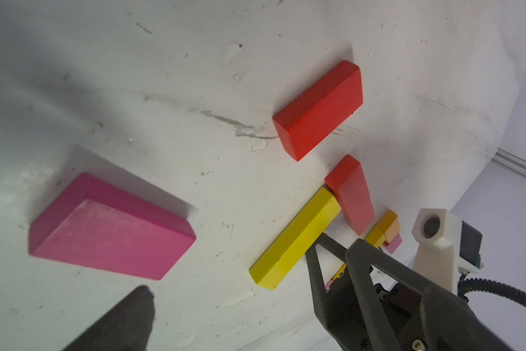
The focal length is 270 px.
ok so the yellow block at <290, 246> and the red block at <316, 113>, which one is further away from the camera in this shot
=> The yellow block
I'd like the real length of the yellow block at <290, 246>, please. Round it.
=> 3 inches
